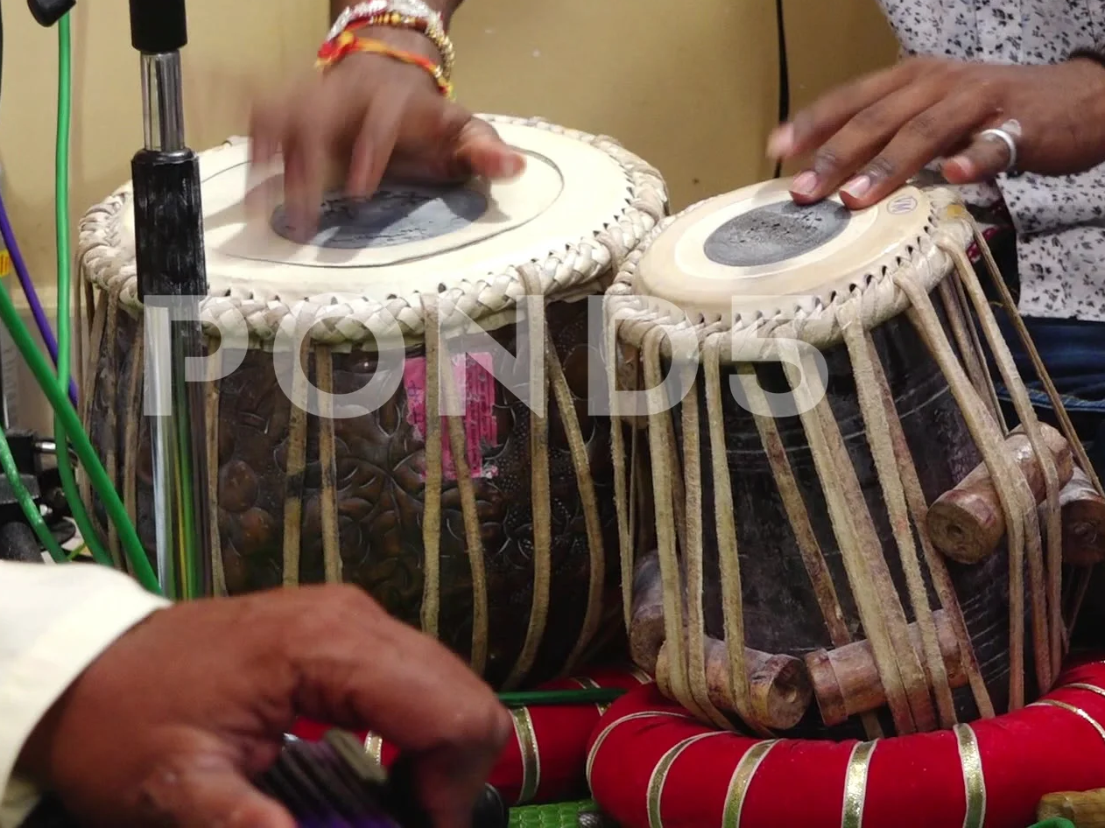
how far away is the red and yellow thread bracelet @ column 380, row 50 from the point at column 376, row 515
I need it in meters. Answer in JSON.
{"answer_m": 0.224}

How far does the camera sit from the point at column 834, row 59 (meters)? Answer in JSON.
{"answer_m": 1.580}

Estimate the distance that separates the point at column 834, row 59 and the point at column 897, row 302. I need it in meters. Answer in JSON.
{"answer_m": 0.539}

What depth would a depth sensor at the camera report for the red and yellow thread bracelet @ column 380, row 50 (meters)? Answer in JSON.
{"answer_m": 1.213}

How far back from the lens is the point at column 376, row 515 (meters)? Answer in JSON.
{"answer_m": 1.153}

